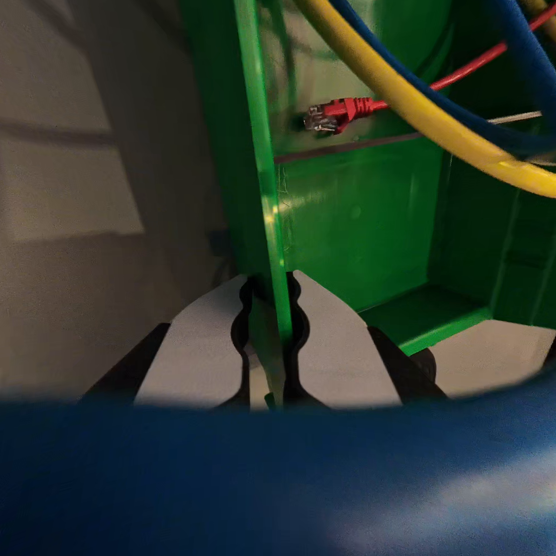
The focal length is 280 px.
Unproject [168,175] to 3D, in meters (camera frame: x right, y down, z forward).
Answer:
(-0.058, -0.053, 0.153)

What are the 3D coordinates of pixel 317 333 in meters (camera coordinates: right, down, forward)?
(0.013, 0.018, 0.090)

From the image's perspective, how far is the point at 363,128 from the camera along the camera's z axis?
18.9 centimetres

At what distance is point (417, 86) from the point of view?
0.327 ft

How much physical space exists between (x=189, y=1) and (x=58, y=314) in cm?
15.7

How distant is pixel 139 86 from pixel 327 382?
0.154 meters

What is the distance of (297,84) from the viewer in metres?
0.164

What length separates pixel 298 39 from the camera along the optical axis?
0.517ft

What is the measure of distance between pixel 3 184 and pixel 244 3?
0.127m

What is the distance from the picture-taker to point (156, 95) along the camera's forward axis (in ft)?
0.462

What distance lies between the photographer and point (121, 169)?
0.143 m

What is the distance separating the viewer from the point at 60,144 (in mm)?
131

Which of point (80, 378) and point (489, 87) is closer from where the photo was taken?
point (80, 378)

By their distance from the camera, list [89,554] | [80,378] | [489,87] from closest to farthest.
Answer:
[89,554] → [80,378] → [489,87]

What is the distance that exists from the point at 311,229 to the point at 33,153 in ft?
0.489

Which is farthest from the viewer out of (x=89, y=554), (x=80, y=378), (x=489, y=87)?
(x=489, y=87)

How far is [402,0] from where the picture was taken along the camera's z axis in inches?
7.18

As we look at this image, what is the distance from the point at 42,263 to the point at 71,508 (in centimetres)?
13.7

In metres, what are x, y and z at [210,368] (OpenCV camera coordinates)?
(-0.019, 0.025, 0.076)

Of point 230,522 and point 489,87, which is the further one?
point 489,87

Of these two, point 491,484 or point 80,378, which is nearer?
point 491,484

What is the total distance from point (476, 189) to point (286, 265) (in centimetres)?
15.5

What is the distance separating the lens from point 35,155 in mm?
128
